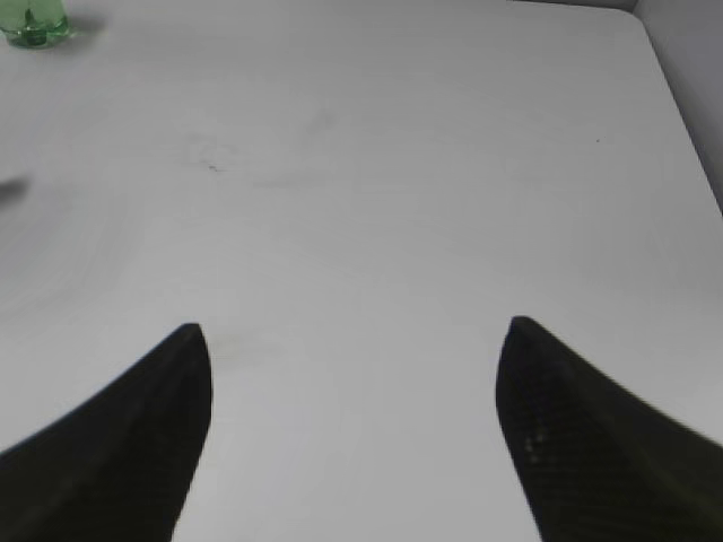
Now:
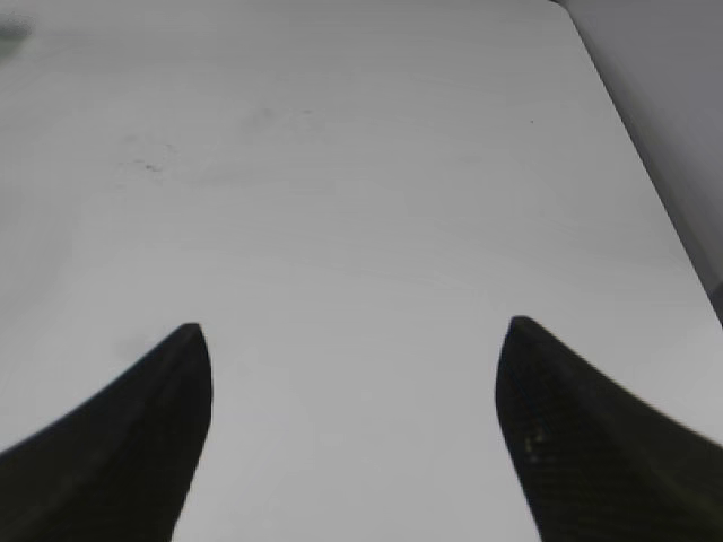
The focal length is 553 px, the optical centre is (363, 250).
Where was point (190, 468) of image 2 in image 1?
on the gripper
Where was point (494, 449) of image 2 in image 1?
hidden
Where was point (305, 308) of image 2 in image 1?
[355, 319]
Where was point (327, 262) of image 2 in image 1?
[378, 273]
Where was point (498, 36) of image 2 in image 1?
[567, 47]
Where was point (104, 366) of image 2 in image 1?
hidden
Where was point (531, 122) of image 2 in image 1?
[596, 139]
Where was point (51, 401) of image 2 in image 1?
hidden
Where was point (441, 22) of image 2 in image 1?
[507, 29]
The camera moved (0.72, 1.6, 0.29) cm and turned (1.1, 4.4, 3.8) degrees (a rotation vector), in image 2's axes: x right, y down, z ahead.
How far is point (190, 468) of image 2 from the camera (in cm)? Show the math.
Same point in image 1: it moves with the camera, so can't triangulate
Depth: about 10.8 cm
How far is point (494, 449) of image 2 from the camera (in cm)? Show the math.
Same point in image 1: hidden, so can't triangulate
Depth: about 31.6 cm
